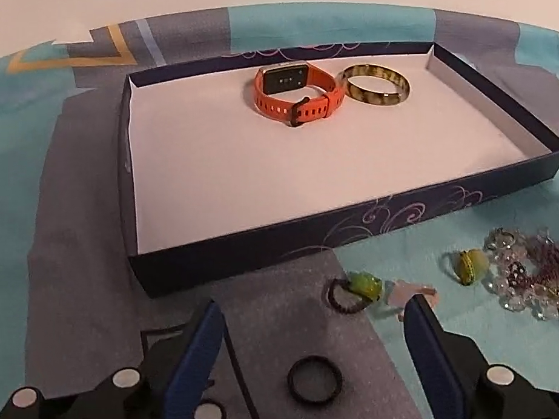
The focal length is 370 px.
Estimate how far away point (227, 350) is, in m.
0.15
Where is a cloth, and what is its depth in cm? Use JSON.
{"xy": [0, 232], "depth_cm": 17.4}
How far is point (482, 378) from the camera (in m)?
0.07
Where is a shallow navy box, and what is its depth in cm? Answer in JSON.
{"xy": [165, 265], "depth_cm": 14.9}
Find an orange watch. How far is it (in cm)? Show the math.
Pixel: (276, 79)
Edge pixels: (254, 100), (345, 87)
Apparent size = sqrt((345 - 254)^2 + (100 - 87)^2) = 92 px
Physical size ≈ 6.9 cm
Distance from the camera = focal length * physical size / apparent size = 370 * 6.9 / 92 = 27.8 cm
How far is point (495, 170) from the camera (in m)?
0.20
